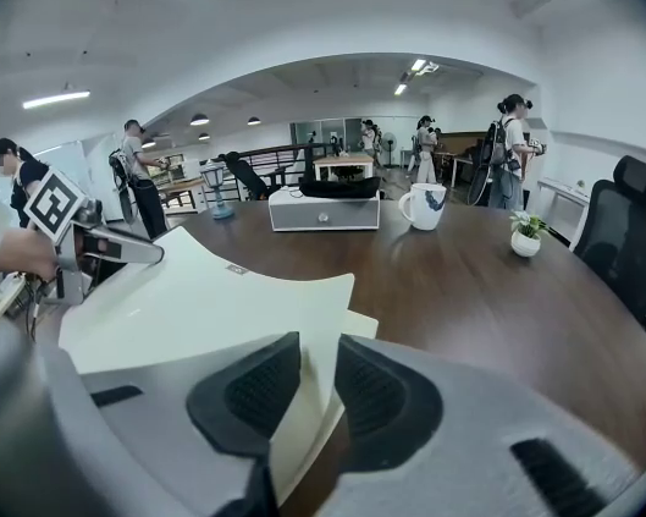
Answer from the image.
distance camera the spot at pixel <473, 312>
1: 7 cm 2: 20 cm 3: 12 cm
2
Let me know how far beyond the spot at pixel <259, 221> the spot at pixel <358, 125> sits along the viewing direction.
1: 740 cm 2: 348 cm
2
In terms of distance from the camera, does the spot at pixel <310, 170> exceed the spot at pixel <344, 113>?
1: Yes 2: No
2
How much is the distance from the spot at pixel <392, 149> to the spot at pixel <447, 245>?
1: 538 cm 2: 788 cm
1
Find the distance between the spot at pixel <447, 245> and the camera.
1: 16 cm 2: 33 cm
2
